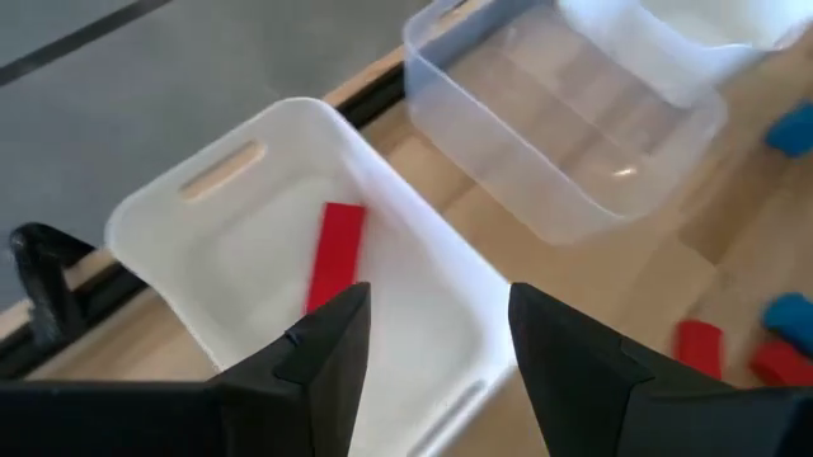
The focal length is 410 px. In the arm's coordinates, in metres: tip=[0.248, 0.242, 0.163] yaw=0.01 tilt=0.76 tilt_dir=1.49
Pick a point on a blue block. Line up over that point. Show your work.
Blue block: at (789, 137)
Where the gripper would land: (404, 366)
Error right in the image ≈ 0.343 m
Error up in the image ≈ 0.194 m
Image right, in the arm's axes = (cos(yaw), sin(yaw)) = (cos(0.01), sin(0.01)) = (1.000, 0.010)
Image up, in the arm's axes = (-sin(yaw), cos(yaw)) = (-0.010, 1.000)
Move = error right × image right + error up × image up = 0.343 × (1.000, 0.010) + 0.194 × (-0.010, 1.000) = (0.341, 0.197) m
Goal = tip + move = (0.248, 0.242) + (0.341, 0.197) = (0.589, 0.439) m
Length of the move = √(0.341² + 0.197²) = 0.394 m
Lined up to begin with (within 0.02 m)? 0.394 ≥ 0.02, so no
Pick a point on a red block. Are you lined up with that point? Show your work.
Red block: at (332, 277)
Where the gripper would land: (404, 366)
Error right in the image ≈ -0.049 m
Error up in the image ≈ 0.055 m
Image right, in the arm's axes = (cos(yaw), sin(yaw)) = (cos(0.01), sin(0.01)) = (1.000, 0.010)
Image up, in the arm's axes = (-sin(yaw), cos(yaw)) = (-0.010, 1.000)
Move = error right × image right + error up × image up = -0.049 × (1.000, 0.010) + 0.055 × (-0.010, 1.000) = (-0.050, 0.055) m
Goal = tip + move = (0.248, 0.242) + (-0.050, 0.055) = (0.198, 0.297) m
Length of the move = √((-0.050)² + 0.055²) = 0.074 m
Lined up (within 0.02 m)? 0.074 ≥ 0.02, so no
